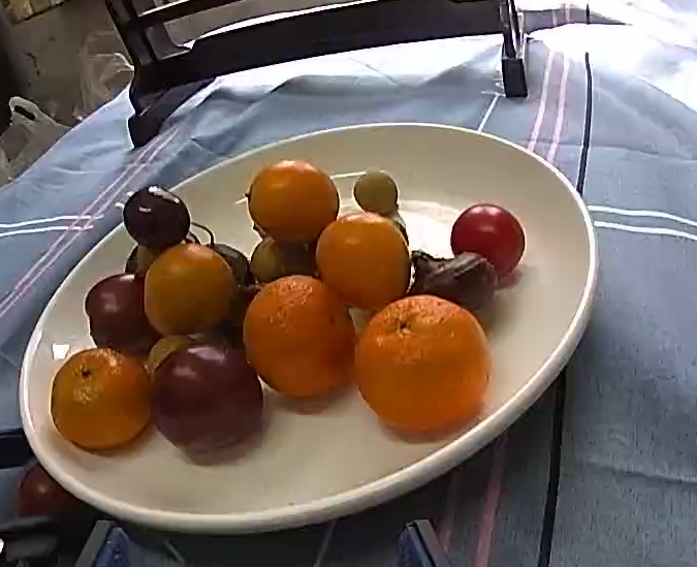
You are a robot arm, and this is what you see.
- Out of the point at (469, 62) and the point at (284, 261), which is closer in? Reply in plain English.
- The point at (284, 261) is closer to the camera.
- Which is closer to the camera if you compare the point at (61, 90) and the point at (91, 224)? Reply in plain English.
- That's the point at (91, 224).
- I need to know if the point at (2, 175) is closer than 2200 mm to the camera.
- yep
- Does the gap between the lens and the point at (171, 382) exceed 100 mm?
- yep
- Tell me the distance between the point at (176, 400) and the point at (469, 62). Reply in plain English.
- Approximately 422 mm.
